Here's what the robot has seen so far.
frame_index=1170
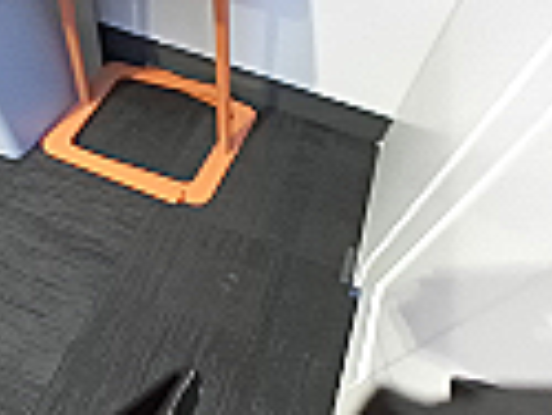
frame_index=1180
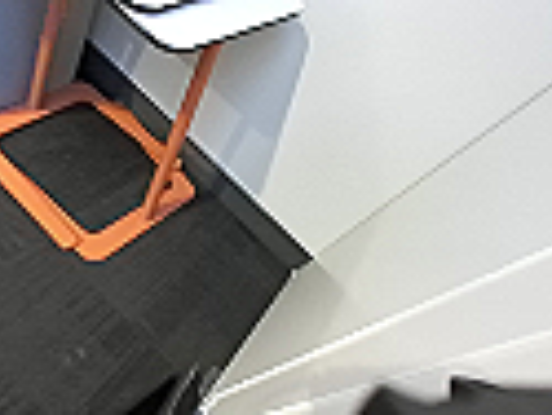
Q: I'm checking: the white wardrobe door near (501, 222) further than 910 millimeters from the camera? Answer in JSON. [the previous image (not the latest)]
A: {"estimate": false}
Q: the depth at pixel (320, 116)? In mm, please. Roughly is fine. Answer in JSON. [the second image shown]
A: {"estimate_mm": 997}
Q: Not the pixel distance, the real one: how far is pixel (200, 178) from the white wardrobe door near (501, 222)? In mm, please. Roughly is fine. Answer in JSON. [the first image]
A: {"estimate_mm": 767}
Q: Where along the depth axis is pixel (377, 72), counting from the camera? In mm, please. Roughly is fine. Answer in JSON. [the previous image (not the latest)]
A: {"estimate_mm": 1134}
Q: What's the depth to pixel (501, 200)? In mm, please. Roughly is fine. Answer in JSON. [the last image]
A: {"estimate_mm": 562}
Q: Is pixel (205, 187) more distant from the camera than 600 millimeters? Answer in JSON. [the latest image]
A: {"estimate": true}
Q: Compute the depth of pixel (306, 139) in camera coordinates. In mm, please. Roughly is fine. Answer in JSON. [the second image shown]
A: {"estimate_mm": 1043}
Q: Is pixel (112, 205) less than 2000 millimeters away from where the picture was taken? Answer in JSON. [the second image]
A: {"estimate": true}
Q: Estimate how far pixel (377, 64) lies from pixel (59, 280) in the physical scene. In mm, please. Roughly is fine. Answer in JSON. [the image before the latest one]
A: {"estimate_mm": 975}
